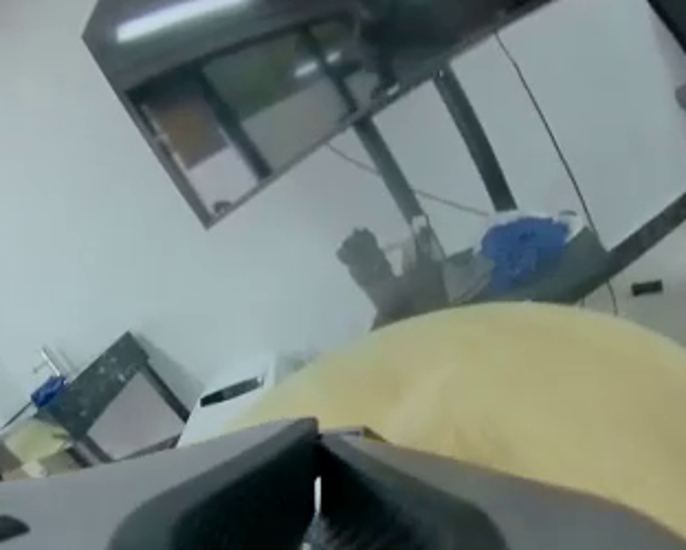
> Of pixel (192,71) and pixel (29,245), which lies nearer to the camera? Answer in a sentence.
Pixel (192,71) is closest.
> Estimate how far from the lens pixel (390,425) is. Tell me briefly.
Close to 0.298 m.
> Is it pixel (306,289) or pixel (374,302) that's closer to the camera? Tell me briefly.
Pixel (374,302), by the look of it.
